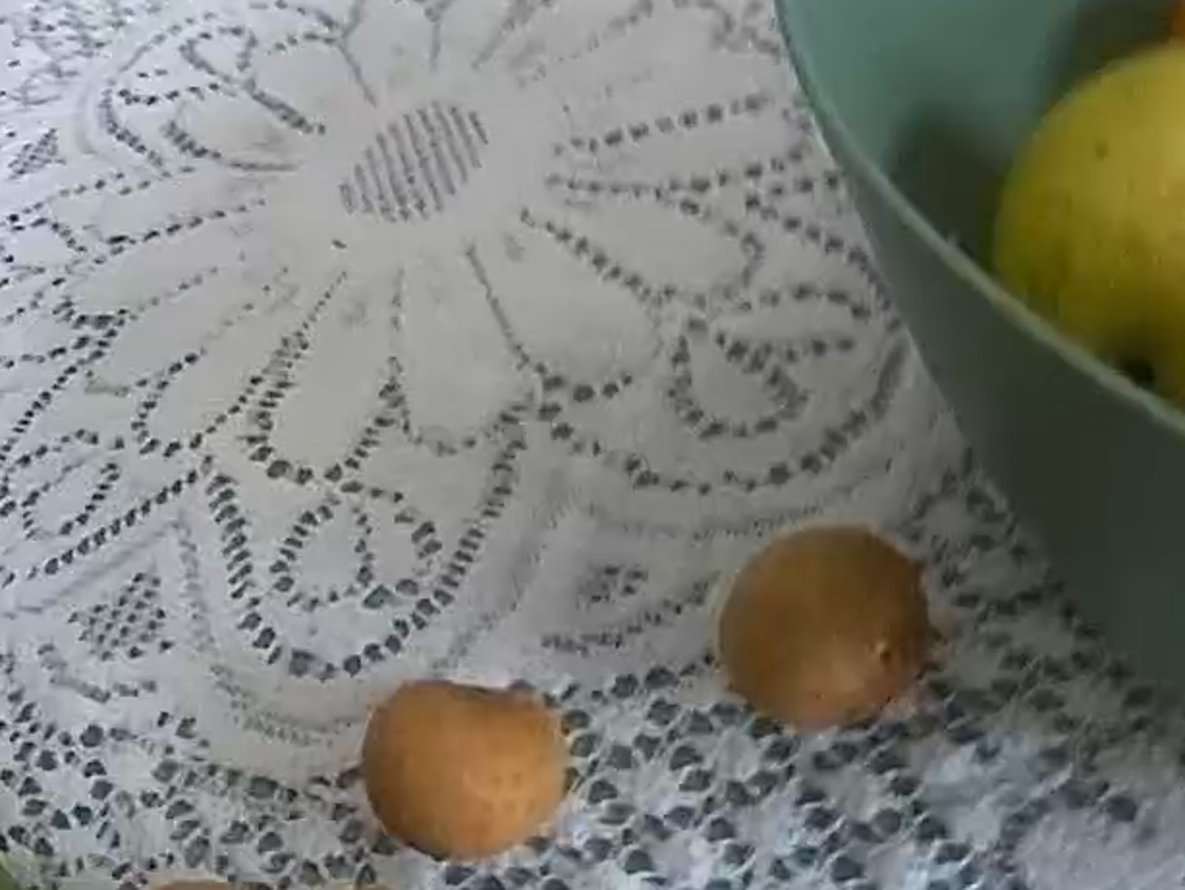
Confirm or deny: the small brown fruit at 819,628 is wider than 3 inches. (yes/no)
no
